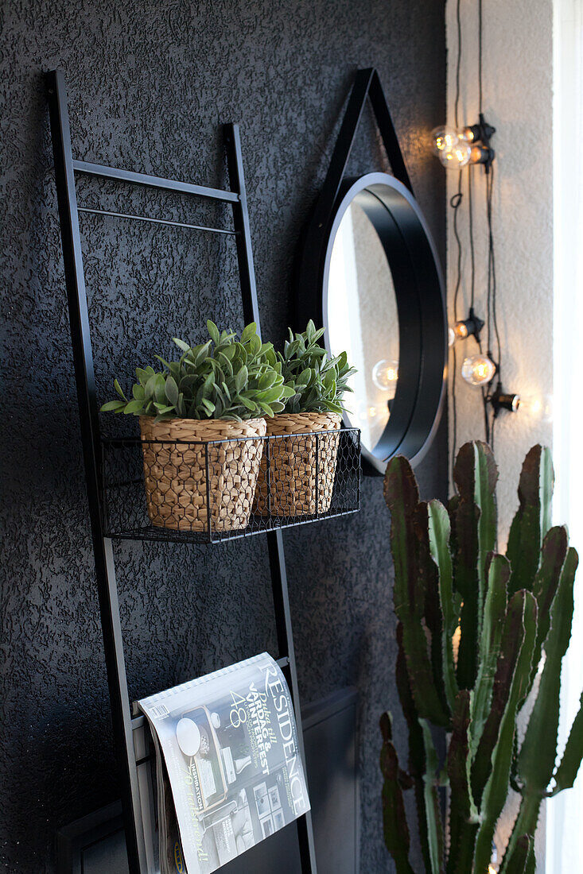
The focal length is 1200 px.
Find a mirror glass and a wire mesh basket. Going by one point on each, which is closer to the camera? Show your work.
Mirror glass: at (364, 321), depth ~ 211.3 cm
Wire mesh basket: at (227, 484), depth ~ 149.5 cm
Compare the depths: 149.5 < 211.3
Closer to the camera: wire mesh basket
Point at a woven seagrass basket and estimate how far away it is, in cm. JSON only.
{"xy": [200, 472], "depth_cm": 147.8}
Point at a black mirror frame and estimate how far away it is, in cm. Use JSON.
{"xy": [406, 280], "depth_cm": 222.3}
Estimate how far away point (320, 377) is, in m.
1.640
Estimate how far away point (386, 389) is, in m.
2.182
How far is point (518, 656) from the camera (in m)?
1.840
